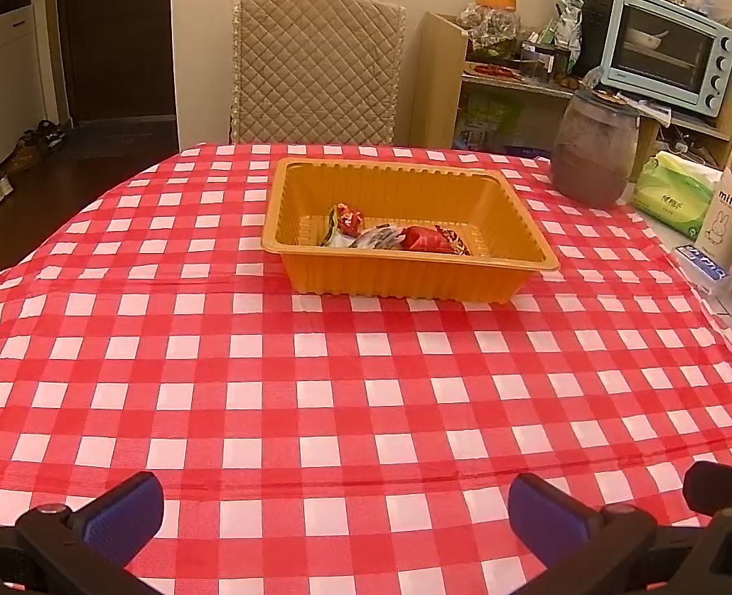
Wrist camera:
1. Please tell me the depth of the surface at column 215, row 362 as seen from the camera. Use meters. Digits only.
0.425
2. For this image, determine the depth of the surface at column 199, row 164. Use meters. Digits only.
0.733
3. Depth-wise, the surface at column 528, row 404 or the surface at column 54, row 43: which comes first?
surface at column 528, row 404
